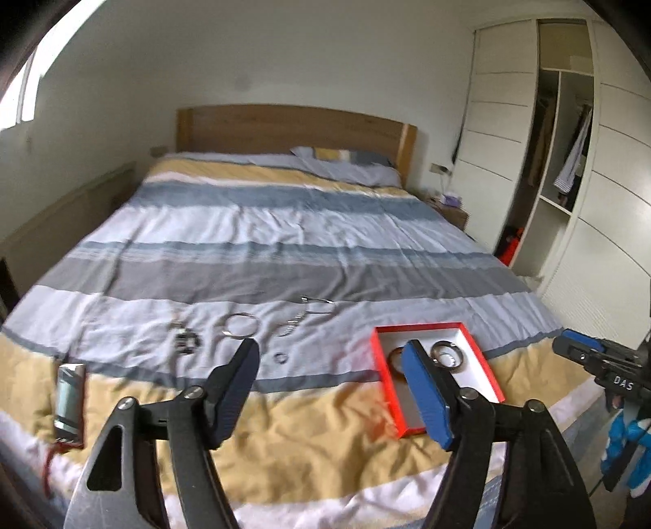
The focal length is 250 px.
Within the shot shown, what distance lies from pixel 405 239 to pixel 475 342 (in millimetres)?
493

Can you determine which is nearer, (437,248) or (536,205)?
(437,248)

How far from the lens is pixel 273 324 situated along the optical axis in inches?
17.99

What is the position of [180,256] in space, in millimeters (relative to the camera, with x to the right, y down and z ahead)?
(-407, -57, 588)

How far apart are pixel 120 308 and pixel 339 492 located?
0.532 meters

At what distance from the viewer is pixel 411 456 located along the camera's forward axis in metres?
0.276

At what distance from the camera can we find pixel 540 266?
1.494 meters

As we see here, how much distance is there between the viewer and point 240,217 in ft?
2.766

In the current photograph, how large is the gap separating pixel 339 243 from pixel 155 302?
55.1cm

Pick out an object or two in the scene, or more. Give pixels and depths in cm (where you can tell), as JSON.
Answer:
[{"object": "wooden headboard", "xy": [293, 126], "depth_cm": 156.2}, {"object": "red cord", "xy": [47, 468]}, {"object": "small ring", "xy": [282, 357]}, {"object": "dark bracelet", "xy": [185, 341]}, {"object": "silver bangle", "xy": [448, 355]}, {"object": "open wardrobe", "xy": [558, 155]}]

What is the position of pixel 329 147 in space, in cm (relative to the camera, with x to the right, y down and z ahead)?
(-1.2, -95.9, 168.7)

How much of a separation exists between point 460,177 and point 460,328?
192.9 centimetres

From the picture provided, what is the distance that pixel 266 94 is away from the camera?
142.3cm

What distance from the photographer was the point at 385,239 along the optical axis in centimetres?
85.5

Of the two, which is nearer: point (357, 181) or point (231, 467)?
point (231, 467)

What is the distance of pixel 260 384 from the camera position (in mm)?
349

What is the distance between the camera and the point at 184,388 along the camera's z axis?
0.311 metres

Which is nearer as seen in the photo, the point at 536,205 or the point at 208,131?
the point at 536,205
